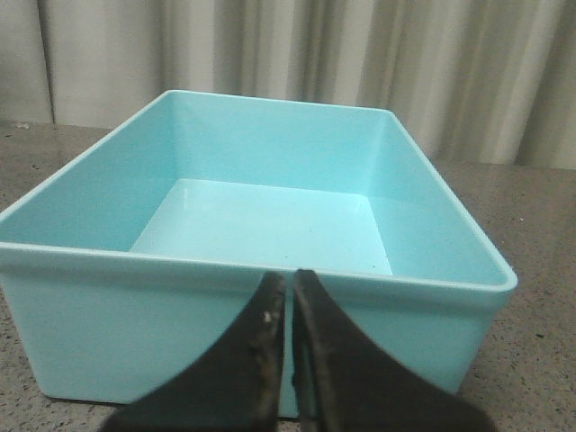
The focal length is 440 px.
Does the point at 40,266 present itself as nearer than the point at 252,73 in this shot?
Yes

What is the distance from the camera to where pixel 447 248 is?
0.270 metres

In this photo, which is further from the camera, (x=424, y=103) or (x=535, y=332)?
(x=424, y=103)

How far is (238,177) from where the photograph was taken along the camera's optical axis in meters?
0.504

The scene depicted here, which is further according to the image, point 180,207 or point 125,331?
point 180,207

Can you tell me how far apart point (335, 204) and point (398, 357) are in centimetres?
27.5

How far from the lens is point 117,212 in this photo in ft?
1.102

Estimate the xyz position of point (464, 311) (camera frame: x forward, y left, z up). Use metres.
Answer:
(0.199, -0.079, -0.051)

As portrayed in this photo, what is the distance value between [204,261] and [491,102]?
604 mm

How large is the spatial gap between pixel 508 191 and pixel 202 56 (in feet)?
1.453

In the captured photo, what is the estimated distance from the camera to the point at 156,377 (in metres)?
0.227

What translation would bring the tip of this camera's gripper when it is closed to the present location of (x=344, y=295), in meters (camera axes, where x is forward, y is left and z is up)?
(0.080, -0.025, -0.010)

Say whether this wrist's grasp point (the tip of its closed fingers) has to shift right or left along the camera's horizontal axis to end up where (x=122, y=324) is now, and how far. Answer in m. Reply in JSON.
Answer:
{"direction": "left", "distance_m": 0.078}

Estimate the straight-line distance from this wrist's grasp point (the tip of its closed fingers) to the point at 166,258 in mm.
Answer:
91

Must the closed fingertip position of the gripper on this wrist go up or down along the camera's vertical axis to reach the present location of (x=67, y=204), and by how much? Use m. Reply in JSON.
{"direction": "up", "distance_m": 0.029}

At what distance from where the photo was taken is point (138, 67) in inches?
23.94

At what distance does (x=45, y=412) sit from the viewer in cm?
23.6

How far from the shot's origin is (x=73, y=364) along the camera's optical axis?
0.225 metres

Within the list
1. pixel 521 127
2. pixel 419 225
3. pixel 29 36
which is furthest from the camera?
pixel 521 127

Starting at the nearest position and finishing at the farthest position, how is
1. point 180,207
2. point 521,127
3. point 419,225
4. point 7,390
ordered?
point 7,390 < point 419,225 < point 180,207 < point 521,127

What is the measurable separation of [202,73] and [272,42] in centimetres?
10.6

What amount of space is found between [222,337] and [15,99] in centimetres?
67.7

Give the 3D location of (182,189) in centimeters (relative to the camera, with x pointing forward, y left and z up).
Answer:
(47.8, 11.5, 0.9)

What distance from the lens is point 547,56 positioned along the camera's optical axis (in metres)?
0.616

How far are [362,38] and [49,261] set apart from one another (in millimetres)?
513

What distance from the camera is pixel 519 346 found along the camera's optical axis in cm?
31.5

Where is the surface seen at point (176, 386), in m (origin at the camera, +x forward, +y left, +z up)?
(0.061, 0.015, -0.026)
